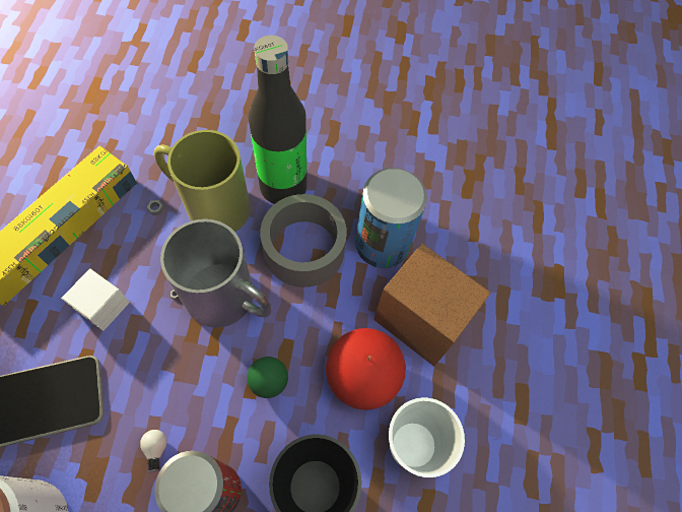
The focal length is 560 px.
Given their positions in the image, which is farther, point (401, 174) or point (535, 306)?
point (535, 306)

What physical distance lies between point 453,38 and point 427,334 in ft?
1.595

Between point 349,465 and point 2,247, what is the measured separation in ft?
1.449

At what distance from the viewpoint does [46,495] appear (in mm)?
510

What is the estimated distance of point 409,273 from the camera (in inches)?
21.97

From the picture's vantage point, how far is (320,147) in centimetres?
73.5

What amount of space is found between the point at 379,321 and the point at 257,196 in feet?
0.723

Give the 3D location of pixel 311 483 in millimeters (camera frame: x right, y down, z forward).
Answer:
(-30, 228, 562)

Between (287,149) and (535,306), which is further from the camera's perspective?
(535,306)

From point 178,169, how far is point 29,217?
7.01 inches

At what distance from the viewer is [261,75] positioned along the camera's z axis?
0.516 metres

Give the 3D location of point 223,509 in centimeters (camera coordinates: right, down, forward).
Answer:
(-10.1, 21.8, 48.3)

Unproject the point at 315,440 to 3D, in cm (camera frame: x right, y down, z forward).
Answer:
(-2.3, 16.3, 49.7)

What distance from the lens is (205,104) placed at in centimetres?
75.6

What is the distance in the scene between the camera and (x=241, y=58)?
791 mm

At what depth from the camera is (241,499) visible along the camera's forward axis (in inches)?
21.91

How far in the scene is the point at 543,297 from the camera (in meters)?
0.661

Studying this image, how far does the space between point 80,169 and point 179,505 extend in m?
0.414

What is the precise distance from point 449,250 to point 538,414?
0.691ft

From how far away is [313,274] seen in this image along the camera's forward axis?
2.041 feet
